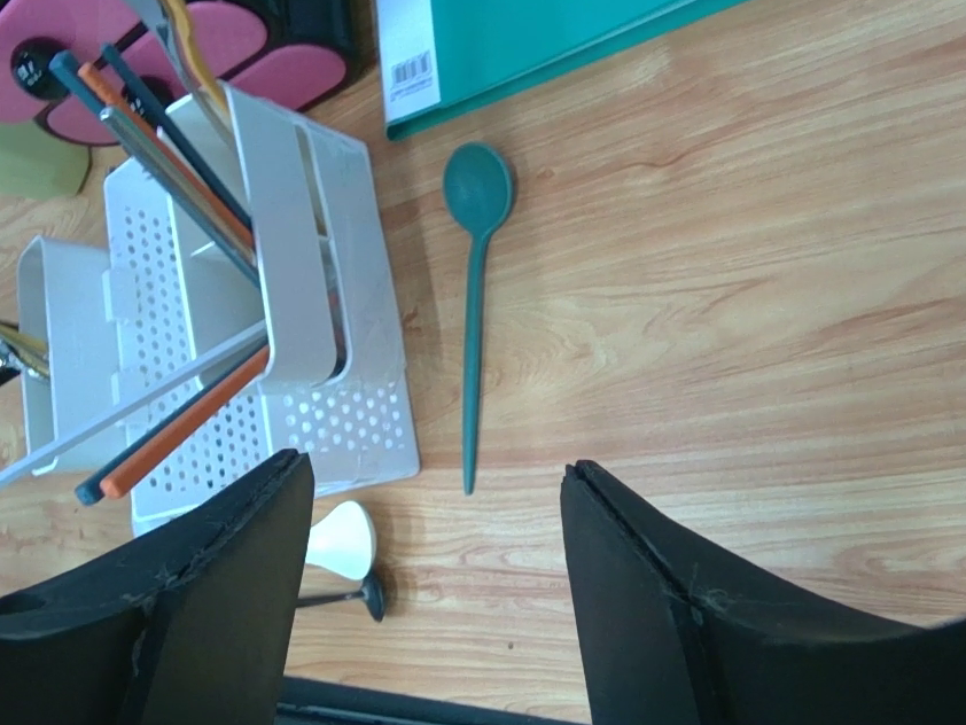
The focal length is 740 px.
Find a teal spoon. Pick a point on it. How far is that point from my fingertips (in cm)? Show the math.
Where the fingertips would meet: at (432, 462), depth ≈ 14.9 cm
Teal spoon: at (477, 171), depth ≈ 37.3 cm
Forward = object depth − fingertip depth = 37.3 − 14.9 = 22.4 cm
Right of the fingertips ≈ 2.2 cm
Down from the fingertips ≈ -12.1 cm
Straight-line distance = √(forward² + right² + down²) = √(22.4² + 2.2² + (-12.1)²) = 25.6 cm
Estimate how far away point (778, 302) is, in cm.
29.7
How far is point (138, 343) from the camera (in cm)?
42.0
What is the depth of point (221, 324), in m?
0.316
